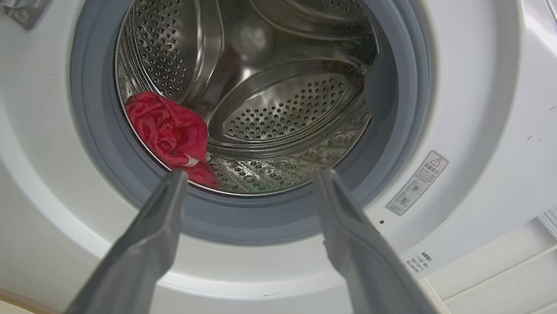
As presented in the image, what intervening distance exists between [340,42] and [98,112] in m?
0.49

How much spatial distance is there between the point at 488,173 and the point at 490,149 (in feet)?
0.09

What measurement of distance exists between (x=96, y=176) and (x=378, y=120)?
1.039 ft

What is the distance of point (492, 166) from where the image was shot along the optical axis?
0.33m

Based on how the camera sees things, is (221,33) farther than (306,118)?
No

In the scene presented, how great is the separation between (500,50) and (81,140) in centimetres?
40.1

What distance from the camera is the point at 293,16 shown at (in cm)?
61.7

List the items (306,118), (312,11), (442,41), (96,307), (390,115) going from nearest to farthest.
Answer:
(96,307) → (442,41) → (390,115) → (312,11) → (306,118)

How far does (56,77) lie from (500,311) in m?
2.72

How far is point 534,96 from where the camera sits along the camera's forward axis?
0.30 meters

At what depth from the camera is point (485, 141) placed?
1.079 feet

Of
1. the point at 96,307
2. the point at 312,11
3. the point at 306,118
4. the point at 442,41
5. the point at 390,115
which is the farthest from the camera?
the point at 306,118

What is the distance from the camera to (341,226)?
0.269 ft

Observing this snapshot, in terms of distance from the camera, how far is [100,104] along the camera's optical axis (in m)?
0.30

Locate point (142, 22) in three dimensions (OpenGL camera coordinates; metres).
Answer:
(-0.266, 0.263, -0.618)

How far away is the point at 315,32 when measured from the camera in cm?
63.7

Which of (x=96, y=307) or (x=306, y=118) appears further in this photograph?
(x=306, y=118)

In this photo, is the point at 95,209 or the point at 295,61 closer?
the point at 95,209

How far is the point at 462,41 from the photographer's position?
0.29 m

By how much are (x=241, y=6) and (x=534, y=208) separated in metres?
0.54

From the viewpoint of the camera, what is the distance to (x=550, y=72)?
289 mm

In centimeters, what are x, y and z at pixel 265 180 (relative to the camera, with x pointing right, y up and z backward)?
(-2.9, -4.9, -68.3)

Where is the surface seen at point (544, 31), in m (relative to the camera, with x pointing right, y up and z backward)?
(0.216, 0.102, -0.271)
